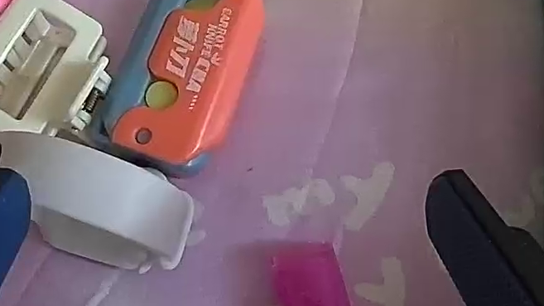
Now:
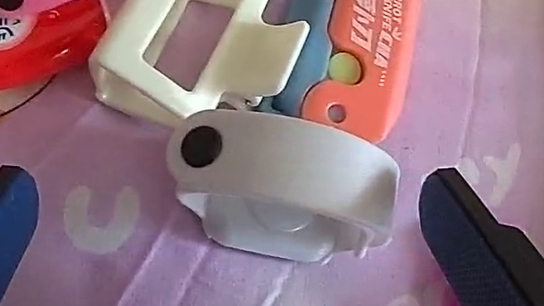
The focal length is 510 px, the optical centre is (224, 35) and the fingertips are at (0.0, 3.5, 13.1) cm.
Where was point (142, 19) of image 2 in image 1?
out of view
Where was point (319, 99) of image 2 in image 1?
[128, 124]
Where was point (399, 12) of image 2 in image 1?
[222, 38]
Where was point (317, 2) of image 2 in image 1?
[143, 38]
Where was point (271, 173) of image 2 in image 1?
[50, 190]
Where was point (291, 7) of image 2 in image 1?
[130, 44]
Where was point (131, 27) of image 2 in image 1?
out of view
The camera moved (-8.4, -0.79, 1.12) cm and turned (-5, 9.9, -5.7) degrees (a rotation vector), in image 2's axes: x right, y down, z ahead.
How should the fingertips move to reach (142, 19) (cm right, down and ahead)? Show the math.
In image 1: out of view, so can't triangulate
Estimated depth ≈ 12.7 cm
Right of the camera = (x - centre x) × depth / focal length = (142 - 224) × 12.7 / 510 = -2.0 cm
Down from the camera = (y - centre y) × depth / focal length = (19 - 35) × 12.7 / 510 = -0.4 cm
From the fingertips = (right, down, depth) - fingertips = (-2.0, -0.4, 12.7) - (0.0, 3.5, 13.1) = (-2.0, -3.9, -0.4) cm
Between the fingers? no
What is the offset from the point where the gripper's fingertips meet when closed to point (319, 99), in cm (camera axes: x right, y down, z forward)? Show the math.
In image 1: (128, 124)
Lens distortion: small
With the camera's turn undone = (128, 124) rotated by (5, -9.9, 5.7) degrees = (28, 67)
Parallax in x = 28 - 319 = -291 px
Pixels from centre = 28 - 224 = -196 px
Depth = (focal length × move right - pixels from centre × move ahead) / parallax = (510 × (-8.4) - (-196) × 1.12) / (-291) = (-4284 - (-219.52)) / (-291) = -4064.48 / (-291) = 14.0 cm
Right of the camera = (x - centre x) × depth / focal length = (319 - 224) × 14.0 / 510 = 2.6 cm
Down from the camera = (y - centre y) × depth / focal length = (99 - 35) × 14.0 / 510 = 1.8 cm
From the fingertips = (right, down, depth) - fingertips = (2.6, 1.8, 14.0) - (0.0, 3.5, 13.1) = (2.6, -1.7, 0.9) cm
Between the fingers? maybe
